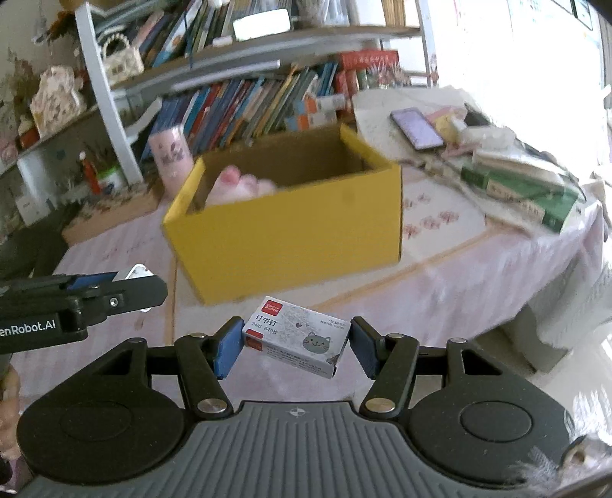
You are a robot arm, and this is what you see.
**Question:** which of point <184, 29> and point <166, 97> does the camera see from farther away
1: point <184, 29> 2: point <166, 97>
**Answer:** 2

**Question:** depth from camera for point <334, 115>
1: 1.244 m 2: 0.762 m
**Answer:** 2

**Question:** Please tell me the depth of point <391, 298> as seen from the camera.
1: 0.286 m 2: 0.441 m
**Answer:** 1

**Question:** Would you say point <490, 163> lies more than 0.2 m from where the camera is?
1: No 2: Yes
**Answer:** 2

